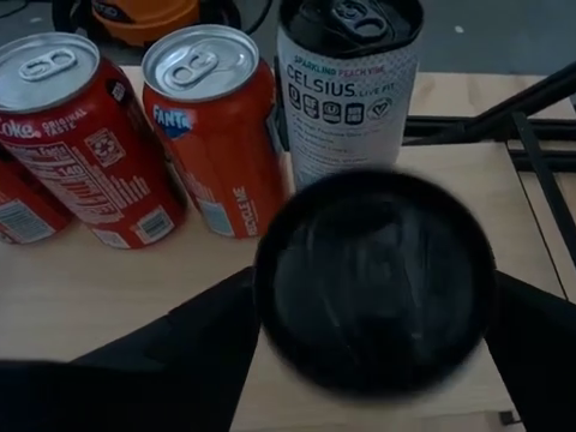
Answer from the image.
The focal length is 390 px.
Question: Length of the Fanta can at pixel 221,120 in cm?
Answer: 12.5 centimetres

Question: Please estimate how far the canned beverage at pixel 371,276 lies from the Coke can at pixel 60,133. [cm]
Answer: 16.3 centimetres

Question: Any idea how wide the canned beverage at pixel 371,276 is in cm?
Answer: 5.9 centimetres

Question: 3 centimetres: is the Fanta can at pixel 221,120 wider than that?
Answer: Yes

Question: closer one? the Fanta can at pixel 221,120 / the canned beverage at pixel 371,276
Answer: The canned beverage

